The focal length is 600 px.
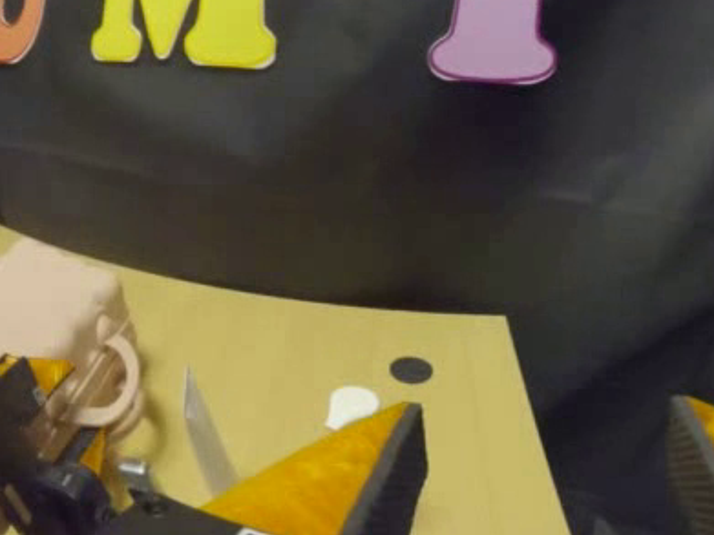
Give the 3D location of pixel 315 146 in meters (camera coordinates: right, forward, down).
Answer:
(-0.059, 0.769, -0.175)

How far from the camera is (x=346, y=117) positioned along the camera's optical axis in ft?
2.445

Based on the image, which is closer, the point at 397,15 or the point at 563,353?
the point at 397,15

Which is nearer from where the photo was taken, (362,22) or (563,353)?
(362,22)

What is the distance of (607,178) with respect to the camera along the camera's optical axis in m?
0.750

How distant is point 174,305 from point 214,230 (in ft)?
0.447

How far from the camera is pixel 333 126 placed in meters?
0.753

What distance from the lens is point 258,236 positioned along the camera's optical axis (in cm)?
84.0

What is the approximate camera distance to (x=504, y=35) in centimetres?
66.7

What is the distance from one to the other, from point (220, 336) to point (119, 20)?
49.8 centimetres

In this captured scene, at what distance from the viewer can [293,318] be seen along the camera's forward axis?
83.8 centimetres

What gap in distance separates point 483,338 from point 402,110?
36.3 centimetres

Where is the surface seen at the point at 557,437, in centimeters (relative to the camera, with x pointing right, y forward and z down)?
(32.8, 96.9, 34.4)

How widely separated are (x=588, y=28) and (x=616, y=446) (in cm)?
80.8

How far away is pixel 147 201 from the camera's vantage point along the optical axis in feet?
2.744

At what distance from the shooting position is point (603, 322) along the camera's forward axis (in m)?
0.853
